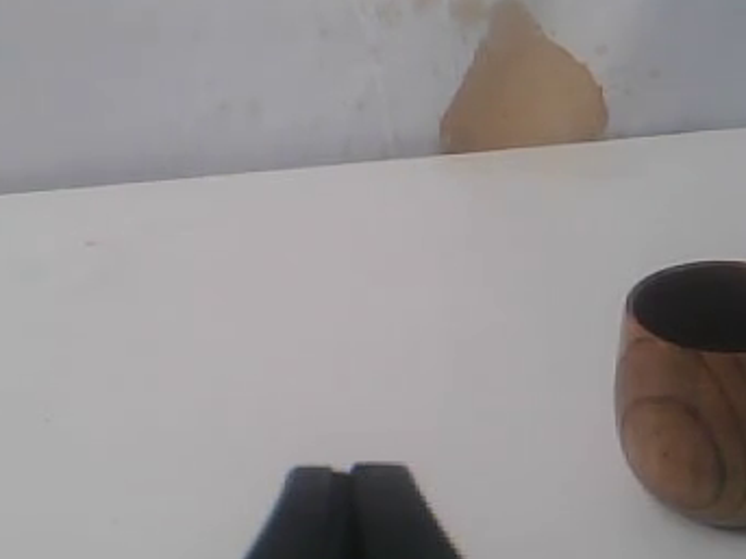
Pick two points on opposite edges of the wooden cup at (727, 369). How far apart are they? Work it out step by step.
Actual size ≈ 9.4 cm
Endpoints: (727, 262), (727, 527)
Size in the image = 527 - 262 = 265 px
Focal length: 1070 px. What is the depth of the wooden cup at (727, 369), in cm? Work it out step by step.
Depth = focal length * actual size / size in the image = 1070 * 9.4 / 265 = 38.0 cm
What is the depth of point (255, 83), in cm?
70.5
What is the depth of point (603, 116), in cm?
69.0
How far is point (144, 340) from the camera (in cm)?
54.9
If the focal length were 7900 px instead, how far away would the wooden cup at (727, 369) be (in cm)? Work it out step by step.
Depth = focal length * actual size / size in the image = 7900 * 9.4 / 265 = 280.2 cm
